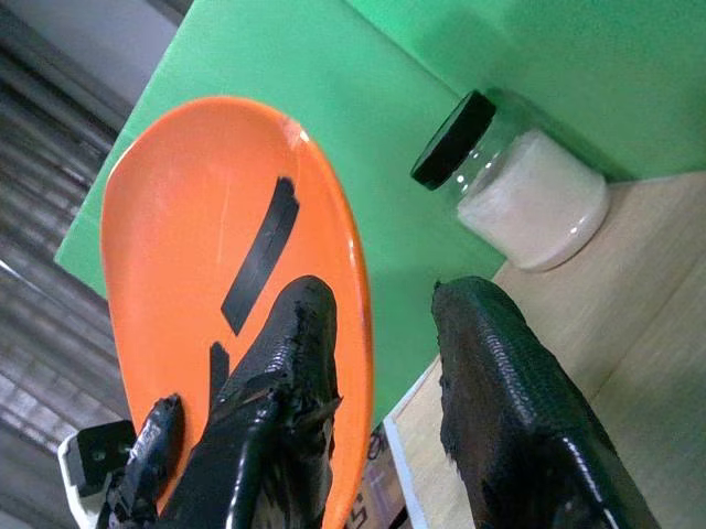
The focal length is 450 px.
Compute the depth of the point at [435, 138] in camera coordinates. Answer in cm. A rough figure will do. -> The point at [435, 138] sits about 46cm away.
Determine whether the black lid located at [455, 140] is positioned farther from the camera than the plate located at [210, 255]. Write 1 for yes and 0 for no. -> 1
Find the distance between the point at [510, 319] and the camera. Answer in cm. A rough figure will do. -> Looks like 8cm.
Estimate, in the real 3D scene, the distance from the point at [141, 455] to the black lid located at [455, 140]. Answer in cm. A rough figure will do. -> Roughly 33cm in a straight line.
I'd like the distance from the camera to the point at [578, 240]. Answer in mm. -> Maybe 391mm.
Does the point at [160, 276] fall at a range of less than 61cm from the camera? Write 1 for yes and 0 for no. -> 1
